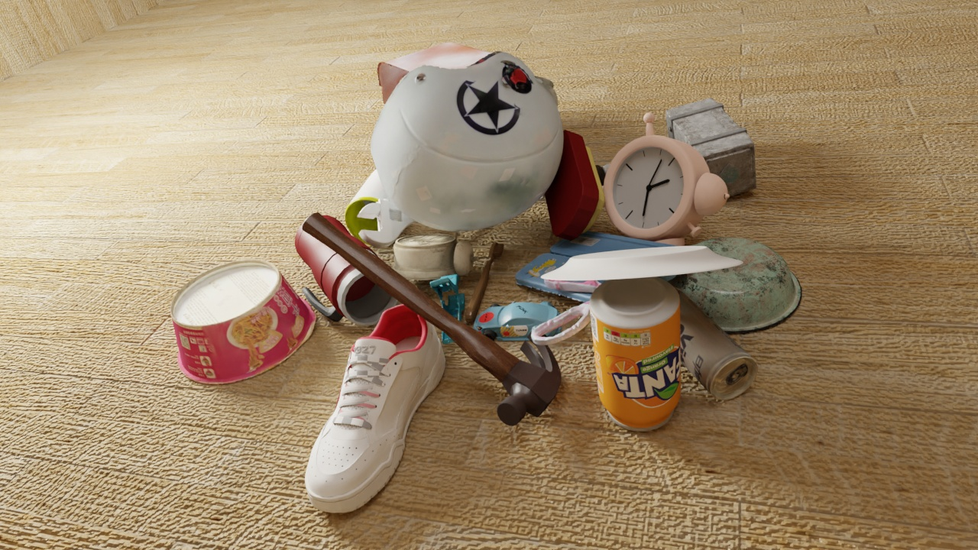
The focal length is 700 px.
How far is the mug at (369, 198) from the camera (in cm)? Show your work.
Opposite edges: (360, 187), (392, 243)
Physical size across the line of sight: about 9.7 cm
Size in the image = sqrt((392 - 360)^2 + (243 - 187)^2) = 64 px
Distance = focal length * physical size / size in the image = 700 * 9.7 / 64 = 106.1 cm
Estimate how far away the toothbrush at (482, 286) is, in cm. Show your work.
Opposite edges: (499, 243), (466, 324)
Physical size across the line of sight: about 11.4 cm
Size in the image = sqrt((499 - 466)^2 + (324 - 243)^2) = 87 px
Distance = focal length * physical size / size in the image = 700 * 11.4 / 87 = 91.7 cm
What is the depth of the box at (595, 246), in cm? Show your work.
Opposite edges: (516, 282), (665, 245)
Physical size across the line of sight: about 18.4 cm
Size in the image = sqrt((665 - 516)^2 + (282 - 245)^2) = 154 px
Distance = focal length * physical size / size in the image = 700 * 18.4 / 154 = 83.6 cm
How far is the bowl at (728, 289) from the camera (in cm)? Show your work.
Opposite edges: (700, 241), (785, 318)
Physical size across the line of sight: about 13.2 cm
Size in the image = sqrt((785 - 700)^2 + (318 - 241)^2) = 115 px
Distance = focal length * physical size / size in the image = 700 * 13.2 / 115 = 80.3 cm
